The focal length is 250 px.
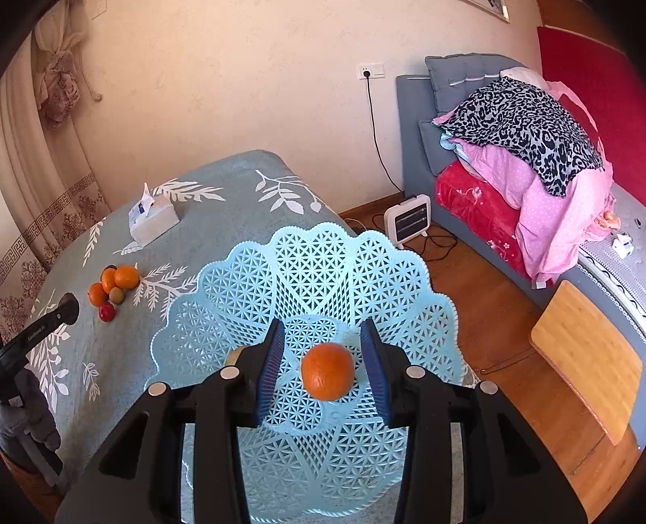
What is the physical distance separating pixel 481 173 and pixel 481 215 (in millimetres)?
210

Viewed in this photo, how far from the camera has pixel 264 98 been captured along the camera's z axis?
0.981 meters

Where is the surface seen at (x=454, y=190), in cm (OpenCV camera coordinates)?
(71.0, -39.2, 114.2)

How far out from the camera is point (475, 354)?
824mm

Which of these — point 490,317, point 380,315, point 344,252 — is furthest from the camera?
point 490,317

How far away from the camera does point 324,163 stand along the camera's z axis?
1311mm

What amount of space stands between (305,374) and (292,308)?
0.086 meters

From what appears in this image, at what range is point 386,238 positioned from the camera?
176 millimetres

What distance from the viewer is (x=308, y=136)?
1.184 metres

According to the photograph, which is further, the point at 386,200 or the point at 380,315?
the point at 386,200

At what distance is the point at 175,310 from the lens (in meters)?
0.187

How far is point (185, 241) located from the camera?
356 mm

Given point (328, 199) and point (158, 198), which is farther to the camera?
point (328, 199)

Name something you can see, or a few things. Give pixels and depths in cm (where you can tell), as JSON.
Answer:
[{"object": "light blue lattice basket", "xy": [323, 265], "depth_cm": 21.6}, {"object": "orange", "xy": [328, 371], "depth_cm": 13.8}, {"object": "small white heater", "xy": [408, 219], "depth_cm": 127.3}, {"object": "small brown fruit", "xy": [234, 355]}]

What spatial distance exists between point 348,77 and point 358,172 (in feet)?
1.914

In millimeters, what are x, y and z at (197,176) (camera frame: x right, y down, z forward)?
(-303, -216, 530)

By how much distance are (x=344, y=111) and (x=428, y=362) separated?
136.8 centimetres

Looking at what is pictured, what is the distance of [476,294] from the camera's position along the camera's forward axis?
1.019 meters
